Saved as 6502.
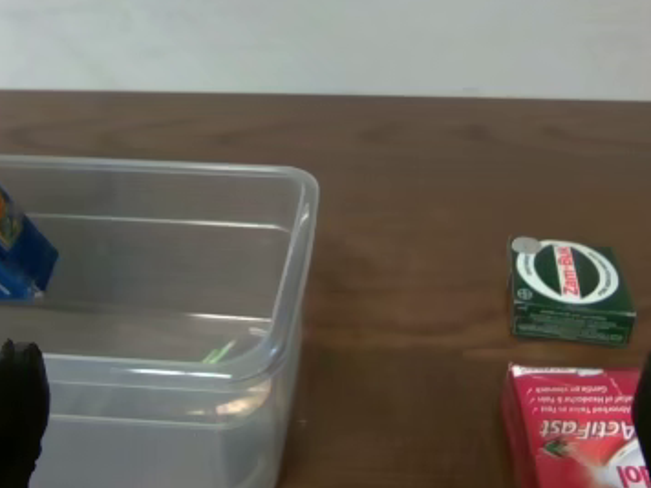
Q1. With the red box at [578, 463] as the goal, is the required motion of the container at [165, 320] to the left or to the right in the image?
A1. Right.

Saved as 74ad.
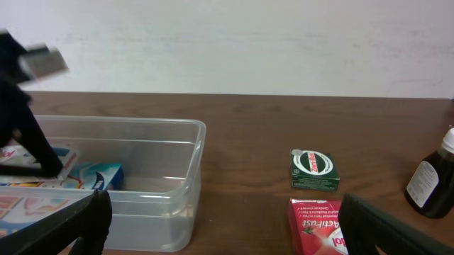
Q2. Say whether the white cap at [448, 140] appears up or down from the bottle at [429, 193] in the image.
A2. Up.

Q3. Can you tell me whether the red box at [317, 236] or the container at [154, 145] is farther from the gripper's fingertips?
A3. The container.

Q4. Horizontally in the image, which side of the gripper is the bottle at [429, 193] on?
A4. Right.

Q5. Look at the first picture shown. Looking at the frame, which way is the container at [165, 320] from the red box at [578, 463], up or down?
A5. Up.

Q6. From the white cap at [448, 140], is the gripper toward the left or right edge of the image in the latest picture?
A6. Left.

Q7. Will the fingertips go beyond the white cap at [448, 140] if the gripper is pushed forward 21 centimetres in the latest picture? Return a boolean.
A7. True

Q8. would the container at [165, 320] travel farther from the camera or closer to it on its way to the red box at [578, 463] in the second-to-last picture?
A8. Closer.

